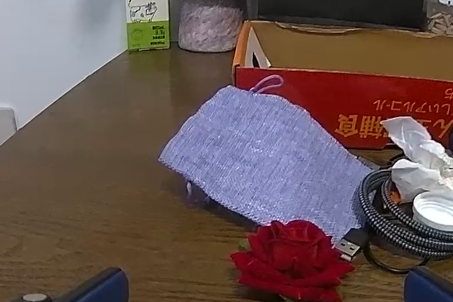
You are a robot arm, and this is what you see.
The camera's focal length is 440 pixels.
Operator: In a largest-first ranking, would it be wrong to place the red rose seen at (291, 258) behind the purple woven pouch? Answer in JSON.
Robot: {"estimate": "no"}
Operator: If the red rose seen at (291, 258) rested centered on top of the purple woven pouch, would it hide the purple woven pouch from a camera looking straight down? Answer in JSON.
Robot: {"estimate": "no"}
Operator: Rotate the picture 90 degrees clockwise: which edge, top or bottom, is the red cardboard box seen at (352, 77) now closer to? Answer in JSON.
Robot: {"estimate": "bottom"}
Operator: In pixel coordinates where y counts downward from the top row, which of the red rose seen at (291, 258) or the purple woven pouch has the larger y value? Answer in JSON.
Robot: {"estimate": "the red rose"}
